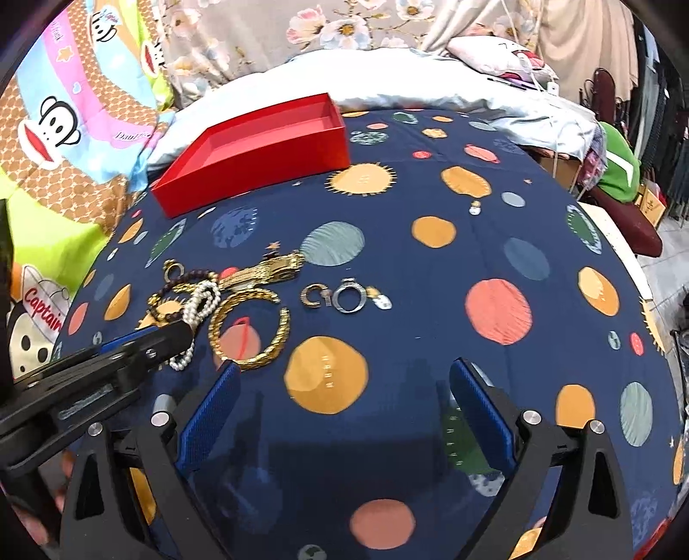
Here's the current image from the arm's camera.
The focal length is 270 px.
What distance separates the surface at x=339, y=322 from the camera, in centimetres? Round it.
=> About 16 cm from the camera.
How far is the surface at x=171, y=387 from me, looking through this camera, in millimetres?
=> 148 mm or so.
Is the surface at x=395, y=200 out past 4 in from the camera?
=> yes
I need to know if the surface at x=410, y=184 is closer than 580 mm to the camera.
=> yes
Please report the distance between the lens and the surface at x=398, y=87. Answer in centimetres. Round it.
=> Depth: 42 cm.
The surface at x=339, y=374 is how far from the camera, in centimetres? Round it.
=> Roughly 14 cm.
